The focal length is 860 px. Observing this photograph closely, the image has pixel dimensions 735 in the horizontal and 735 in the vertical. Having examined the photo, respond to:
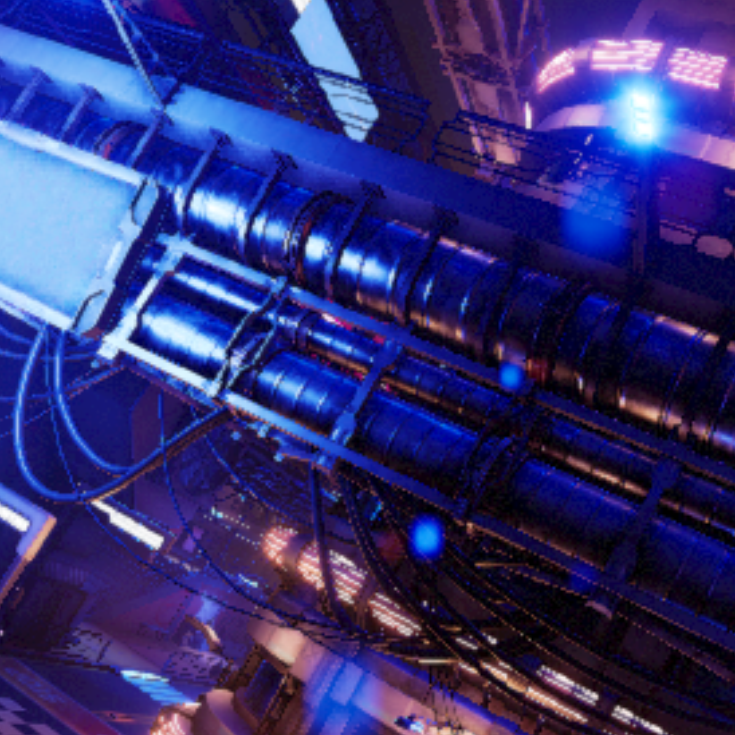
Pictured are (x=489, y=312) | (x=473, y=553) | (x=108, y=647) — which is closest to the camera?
(x=489, y=312)

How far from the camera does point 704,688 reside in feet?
48.7

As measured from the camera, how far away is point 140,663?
45456 mm

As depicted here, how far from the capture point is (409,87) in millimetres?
74202

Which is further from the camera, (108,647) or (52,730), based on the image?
(108,647)

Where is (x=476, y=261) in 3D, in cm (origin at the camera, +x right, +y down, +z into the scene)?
(185, -169, 1417)

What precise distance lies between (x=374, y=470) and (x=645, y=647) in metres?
6.45

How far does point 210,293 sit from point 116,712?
24880 millimetres

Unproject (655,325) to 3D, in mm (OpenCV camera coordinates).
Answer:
(4385, -605, 12605)

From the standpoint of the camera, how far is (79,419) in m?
38.2

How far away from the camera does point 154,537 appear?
34.8 meters

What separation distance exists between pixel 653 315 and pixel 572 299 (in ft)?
4.14

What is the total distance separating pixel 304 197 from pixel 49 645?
30.1 meters

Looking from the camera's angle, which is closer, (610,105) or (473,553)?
(473,553)

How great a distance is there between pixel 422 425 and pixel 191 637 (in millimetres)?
49227

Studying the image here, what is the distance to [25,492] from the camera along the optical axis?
128ft

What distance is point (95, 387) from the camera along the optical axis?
121 ft

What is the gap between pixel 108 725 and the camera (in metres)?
33.4

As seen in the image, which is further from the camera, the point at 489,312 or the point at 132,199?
the point at 132,199

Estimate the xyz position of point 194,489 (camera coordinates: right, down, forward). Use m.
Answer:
(-7.59, 5.68, 39.76)

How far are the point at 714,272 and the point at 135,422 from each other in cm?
2810

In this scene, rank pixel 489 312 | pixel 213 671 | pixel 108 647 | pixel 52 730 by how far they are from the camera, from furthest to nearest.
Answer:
pixel 213 671, pixel 108 647, pixel 52 730, pixel 489 312

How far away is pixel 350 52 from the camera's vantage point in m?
71.8
